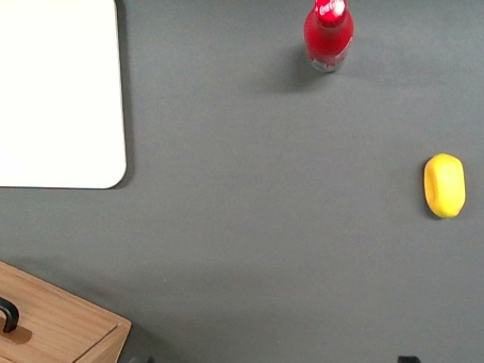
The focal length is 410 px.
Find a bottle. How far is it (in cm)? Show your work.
Pixel: (329, 26)
Endpoints: (304, 30), (353, 30)
Apparent size = 353 - 304 = 49 px
Real size ≈ 4.9 cm
Distance = focal length × real size / apparent size = 410 × 4.9 / 49 = 41.0 cm
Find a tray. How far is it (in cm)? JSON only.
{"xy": [38, 96], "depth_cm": 54.3}
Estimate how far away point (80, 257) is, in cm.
58.9
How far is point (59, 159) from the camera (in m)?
0.560
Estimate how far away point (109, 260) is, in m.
0.589
